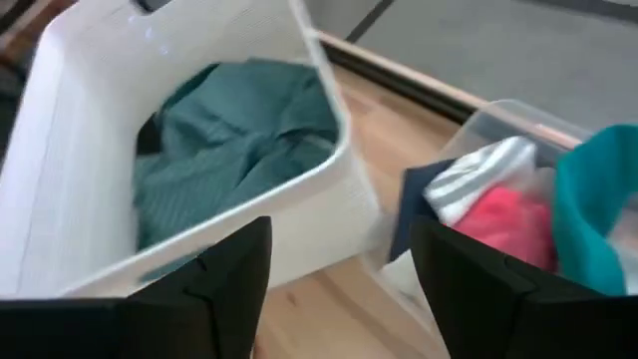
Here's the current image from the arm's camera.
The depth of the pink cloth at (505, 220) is 23.7 cm.
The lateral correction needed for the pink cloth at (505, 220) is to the right.
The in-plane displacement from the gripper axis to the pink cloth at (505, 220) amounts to 12.8 cm to the right and 5.6 cm down.
